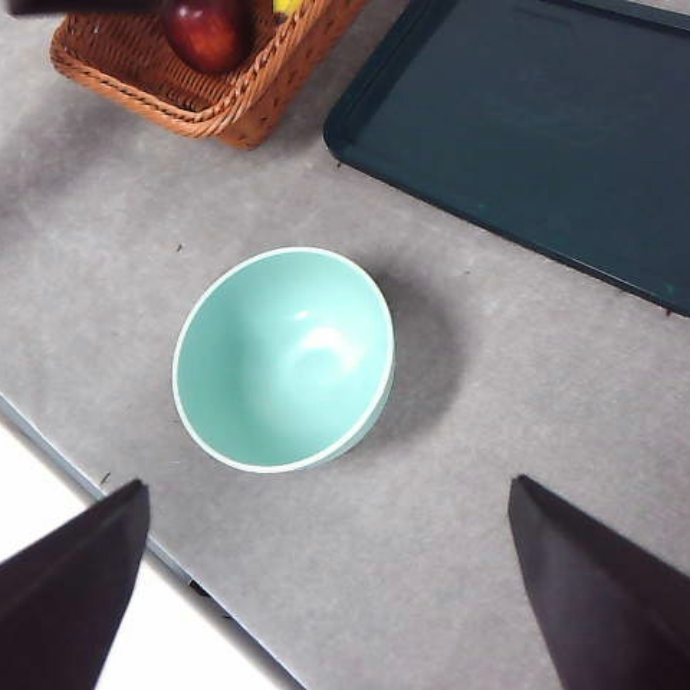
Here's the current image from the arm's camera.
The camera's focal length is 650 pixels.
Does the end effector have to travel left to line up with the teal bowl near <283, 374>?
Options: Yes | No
Yes
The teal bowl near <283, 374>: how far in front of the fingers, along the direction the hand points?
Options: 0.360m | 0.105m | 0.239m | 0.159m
0.239m
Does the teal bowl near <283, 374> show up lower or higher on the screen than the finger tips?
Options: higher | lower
higher
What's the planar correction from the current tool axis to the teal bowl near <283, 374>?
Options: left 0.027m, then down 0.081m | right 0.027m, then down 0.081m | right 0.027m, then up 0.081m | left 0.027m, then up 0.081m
left 0.027m, then down 0.081m
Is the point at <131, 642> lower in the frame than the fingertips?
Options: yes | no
yes
